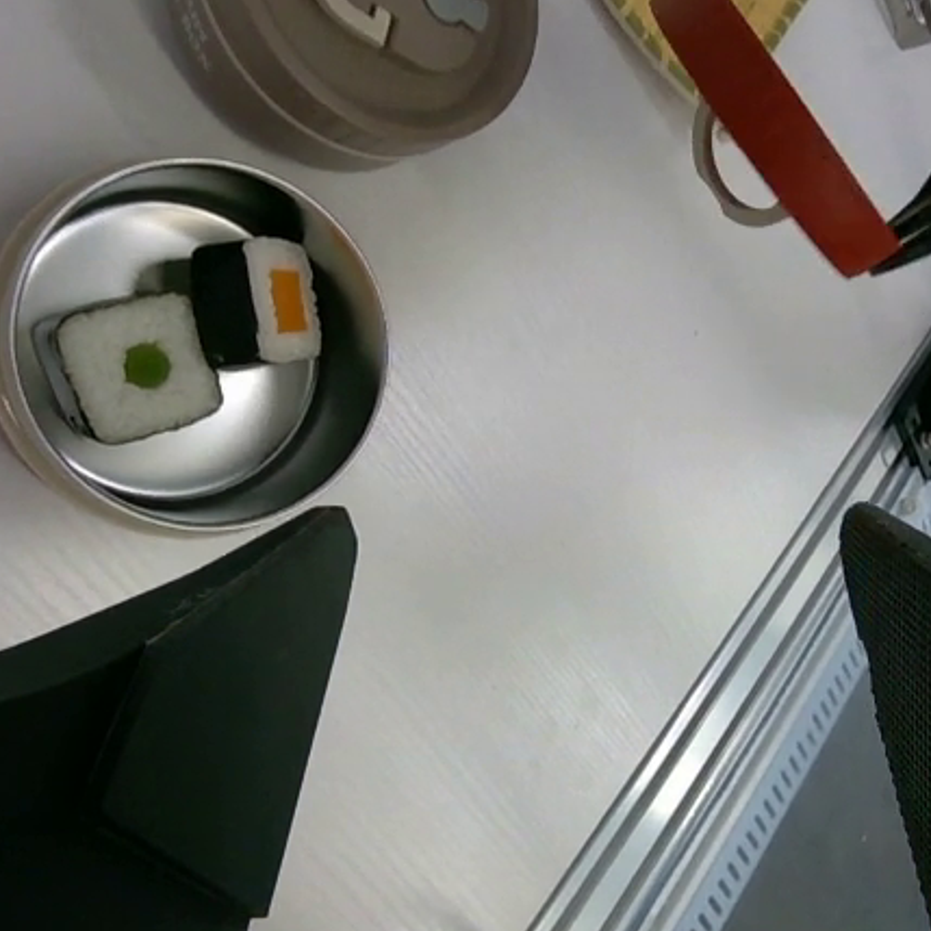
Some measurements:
Input: Sideways direction to move the gripper away from the taupe container near (320, 46)?
Output: right
Input: Is the gripper to the left or right of the metal tin near (118, 233) in the image?
Output: right
Input: Is the metal tin near (118, 233) down or up from the taupe container near (320, 46), going by the image?
Output: down
